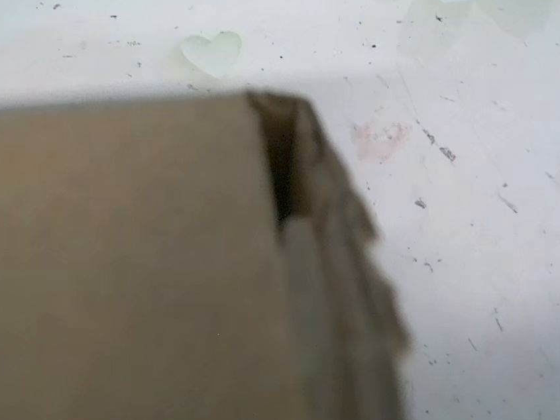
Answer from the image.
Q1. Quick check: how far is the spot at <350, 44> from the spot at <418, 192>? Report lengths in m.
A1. 0.095 metres

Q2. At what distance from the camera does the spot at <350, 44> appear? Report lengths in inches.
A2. 10.0 inches

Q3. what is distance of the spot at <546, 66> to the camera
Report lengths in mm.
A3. 252 millimetres

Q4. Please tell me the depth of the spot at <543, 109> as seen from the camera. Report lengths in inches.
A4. 9.4 inches

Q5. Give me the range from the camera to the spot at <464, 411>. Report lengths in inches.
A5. 6.7 inches

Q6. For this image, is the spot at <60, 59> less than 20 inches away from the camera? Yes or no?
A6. Yes

